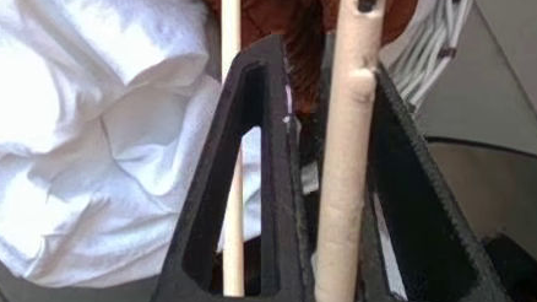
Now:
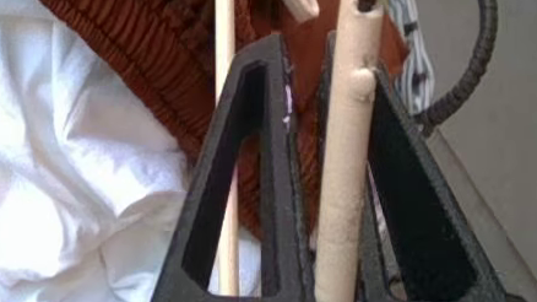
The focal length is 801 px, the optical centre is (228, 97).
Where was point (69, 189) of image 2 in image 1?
[64, 47]
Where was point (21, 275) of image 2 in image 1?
[9, 149]
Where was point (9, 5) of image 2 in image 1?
out of view
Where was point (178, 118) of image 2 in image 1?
out of view
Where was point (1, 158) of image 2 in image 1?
out of view
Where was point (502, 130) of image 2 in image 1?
out of view
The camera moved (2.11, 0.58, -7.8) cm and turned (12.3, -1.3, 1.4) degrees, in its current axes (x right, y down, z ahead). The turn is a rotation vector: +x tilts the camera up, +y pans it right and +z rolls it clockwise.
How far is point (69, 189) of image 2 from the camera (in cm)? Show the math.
Same point in image 1: (64, 47)
Lens distortion: small
Without the rotation = (64, 47) rotated by (-12.3, 1.3, -1.4) degrees = (82, 224)
Disparity in y = 224 - 189 = 35 px
Pixels from centre = 224 - 97 = 127 px
Depth = (focal length · move down - pixels from centre · move ahead) / disparity = (801 · 0.58 - 127 · (-7.8)) / 35 = (464.58 - (-990.6)) / 35 = 1455.18 / 35 = 41.6 cm
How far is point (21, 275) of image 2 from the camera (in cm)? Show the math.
Same point in image 1: (9, 149)
Lens distortion: small
Without the rotation = (9, 149) rotated by (-12.3, 1.3, -1.4) degrees = (24, 331)
Disparity in y = 331 - 275 = 56 px
Pixels from centre = 331 - 97 = 234 px
Depth = (focal length · move down - pixels from centre · move ahead) / disparity = (801 · 0.58 - 234 · (-7.8)) / 56 = (464.58 - (-1825.2)) / 56 = 2289.78 / 56 = 40.9 cm
